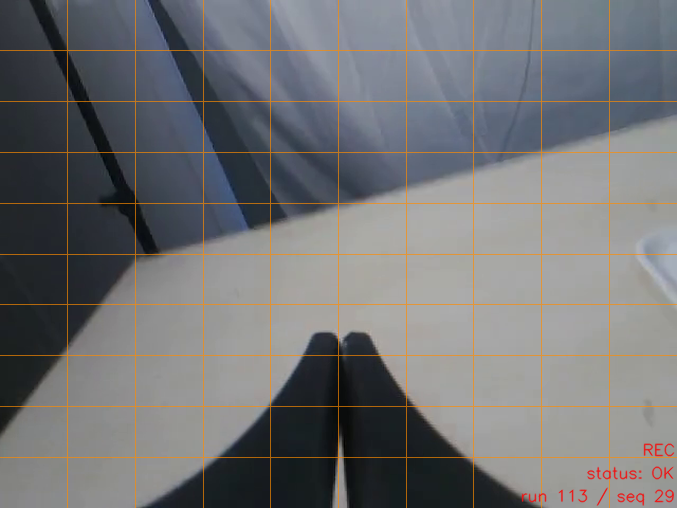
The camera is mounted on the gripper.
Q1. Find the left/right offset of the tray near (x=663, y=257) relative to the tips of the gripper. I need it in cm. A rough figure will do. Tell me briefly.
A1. 26 cm right, more or less.

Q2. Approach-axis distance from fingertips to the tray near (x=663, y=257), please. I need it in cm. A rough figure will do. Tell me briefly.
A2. Still 29 cm.

